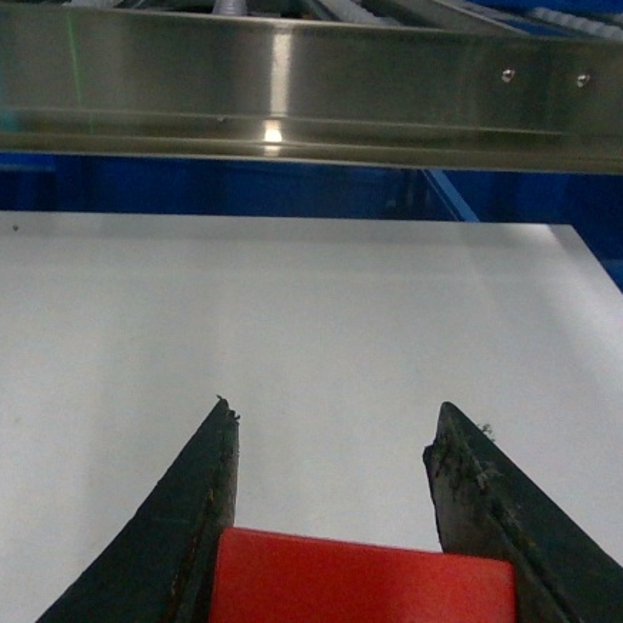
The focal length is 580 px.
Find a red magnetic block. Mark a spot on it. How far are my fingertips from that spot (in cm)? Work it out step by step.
Where the fingertips would meet: at (335, 424), depth ≈ 10.1 cm
Red magnetic block: at (275, 579), depth ≈ 6.4 cm
Forward = object depth − fingertip depth = 6.4 − 10.1 = -3.7 cm
Right of the fingertips ≈ -1.0 cm
Down from the fingertips ≈ 0.9 cm
Total distance = √(forward² + right² + down²) = √((-3.7)² + (-1.0)² + 0.9²) = 3.9 cm
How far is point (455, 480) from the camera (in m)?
0.085
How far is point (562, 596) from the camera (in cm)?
6.1
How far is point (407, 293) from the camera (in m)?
0.459
